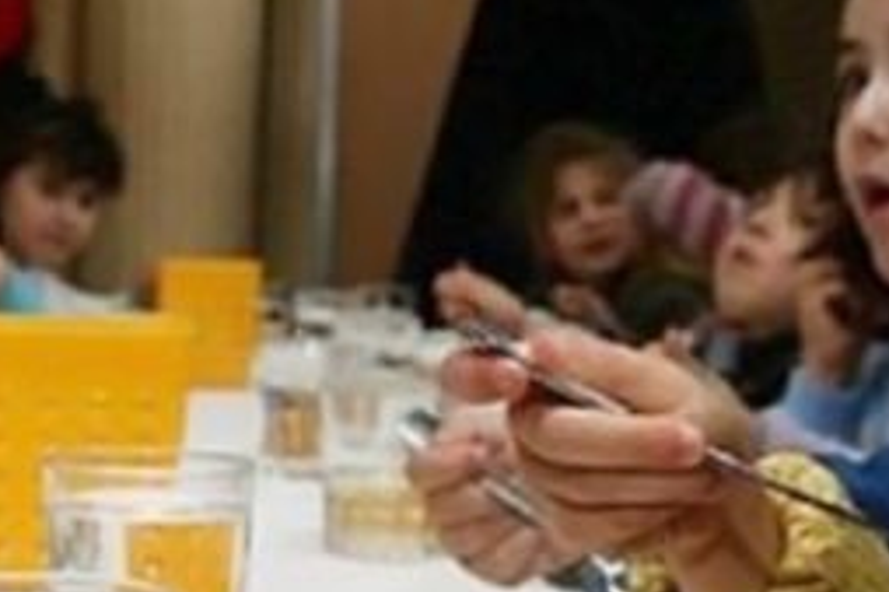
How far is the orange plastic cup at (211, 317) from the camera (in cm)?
297.5
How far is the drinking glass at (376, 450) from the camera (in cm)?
188.4
